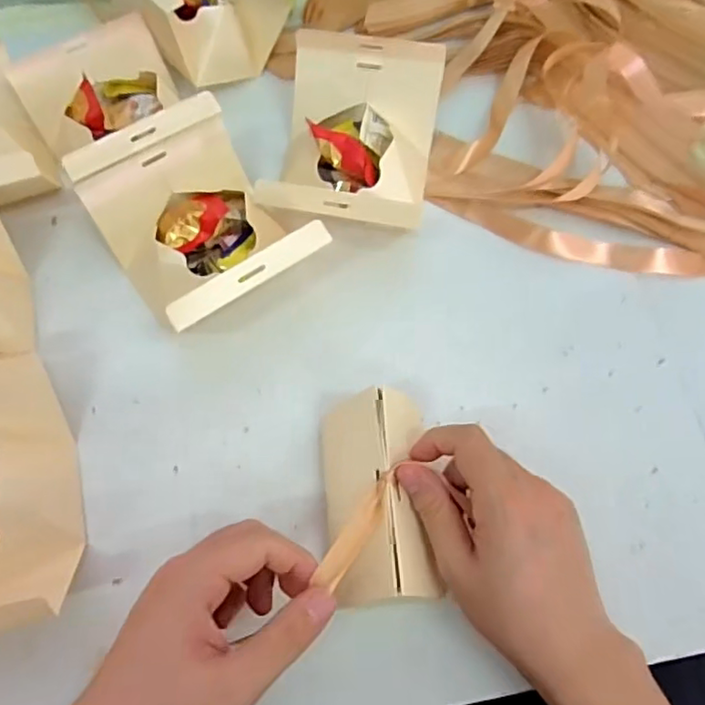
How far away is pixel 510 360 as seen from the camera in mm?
464

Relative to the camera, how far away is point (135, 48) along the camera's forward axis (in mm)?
552

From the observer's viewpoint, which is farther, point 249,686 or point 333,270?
point 333,270

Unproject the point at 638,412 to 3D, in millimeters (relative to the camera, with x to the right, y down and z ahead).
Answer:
(214, 45, 447)

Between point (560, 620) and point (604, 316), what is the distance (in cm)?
26.0

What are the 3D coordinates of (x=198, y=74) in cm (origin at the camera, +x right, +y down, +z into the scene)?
(-13.9, -25.0, 54.7)

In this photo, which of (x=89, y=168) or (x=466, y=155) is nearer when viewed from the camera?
(x=89, y=168)

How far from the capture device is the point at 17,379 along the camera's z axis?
0.41 m

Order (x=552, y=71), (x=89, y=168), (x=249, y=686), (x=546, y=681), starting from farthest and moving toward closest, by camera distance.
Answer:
(x=552, y=71)
(x=89, y=168)
(x=546, y=681)
(x=249, y=686)

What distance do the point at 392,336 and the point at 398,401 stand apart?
3.63 inches

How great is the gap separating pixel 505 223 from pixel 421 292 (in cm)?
10.7

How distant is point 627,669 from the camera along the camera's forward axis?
315 mm

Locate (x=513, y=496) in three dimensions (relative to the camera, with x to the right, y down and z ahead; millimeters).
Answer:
(88, 79, 326)

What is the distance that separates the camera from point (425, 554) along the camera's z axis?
353 mm

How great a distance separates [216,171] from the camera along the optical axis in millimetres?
495

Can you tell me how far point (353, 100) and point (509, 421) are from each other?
1.001 feet

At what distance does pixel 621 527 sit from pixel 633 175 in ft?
1.01

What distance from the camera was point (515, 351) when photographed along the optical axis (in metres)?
0.47

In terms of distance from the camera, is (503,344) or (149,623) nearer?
(149,623)

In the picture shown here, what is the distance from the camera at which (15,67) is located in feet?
1.66

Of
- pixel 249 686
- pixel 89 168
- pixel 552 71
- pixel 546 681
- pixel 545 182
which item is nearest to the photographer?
pixel 249 686

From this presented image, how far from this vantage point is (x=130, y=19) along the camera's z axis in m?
0.54

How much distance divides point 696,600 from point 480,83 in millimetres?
481
